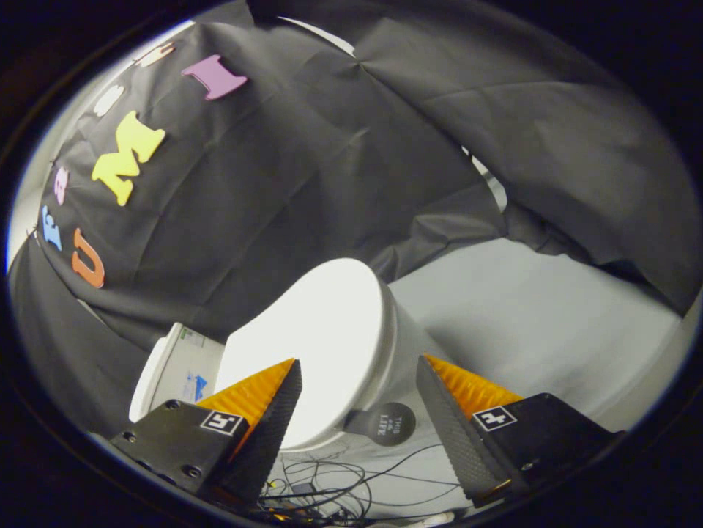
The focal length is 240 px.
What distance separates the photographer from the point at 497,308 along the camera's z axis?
0.59m

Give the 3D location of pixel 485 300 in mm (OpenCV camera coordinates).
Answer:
(419, 129, 645)

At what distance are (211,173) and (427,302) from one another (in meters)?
0.97

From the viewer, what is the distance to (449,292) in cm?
78.7

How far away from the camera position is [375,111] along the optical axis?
62.9cm

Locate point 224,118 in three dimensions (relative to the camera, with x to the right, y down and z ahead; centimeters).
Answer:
(-46.0, -59.5, 58.3)

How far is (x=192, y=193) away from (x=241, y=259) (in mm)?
385

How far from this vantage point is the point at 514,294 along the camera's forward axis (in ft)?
1.89

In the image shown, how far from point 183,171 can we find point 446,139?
963 millimetres

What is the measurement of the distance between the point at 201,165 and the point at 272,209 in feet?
1.18

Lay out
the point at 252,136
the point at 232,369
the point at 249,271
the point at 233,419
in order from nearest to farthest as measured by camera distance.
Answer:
the point at 233,419 → the point at 232,369 → the point at 252,136 → the point at 249,271

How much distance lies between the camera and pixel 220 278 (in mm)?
943

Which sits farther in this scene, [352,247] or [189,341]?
[352,247]

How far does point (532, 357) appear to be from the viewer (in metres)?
0.39

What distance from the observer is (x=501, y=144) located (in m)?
0.40

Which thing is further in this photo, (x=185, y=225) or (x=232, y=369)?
(x=185, y=225)

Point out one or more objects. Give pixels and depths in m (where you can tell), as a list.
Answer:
- white toilet [398,352]
- toilet lid [313,345]
- floor [544,323]: 0.433 m

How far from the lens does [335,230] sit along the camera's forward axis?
3.100 feet
